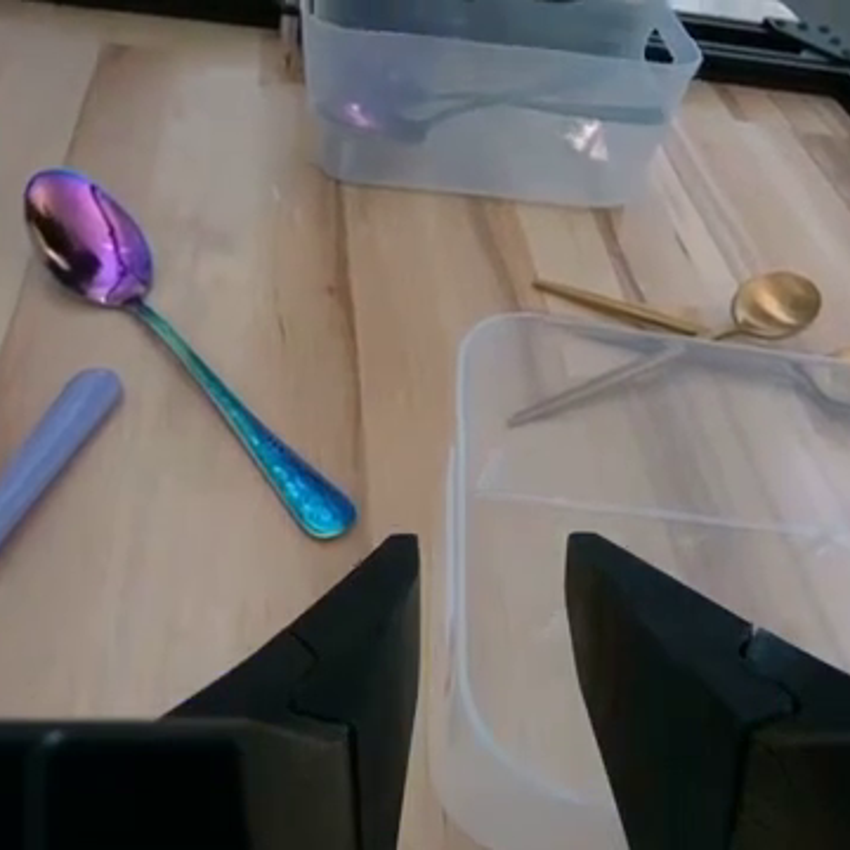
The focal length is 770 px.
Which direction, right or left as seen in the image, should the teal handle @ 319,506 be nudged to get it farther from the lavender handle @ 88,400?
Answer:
right
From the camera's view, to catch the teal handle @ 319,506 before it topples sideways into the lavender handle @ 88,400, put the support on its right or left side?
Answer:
left
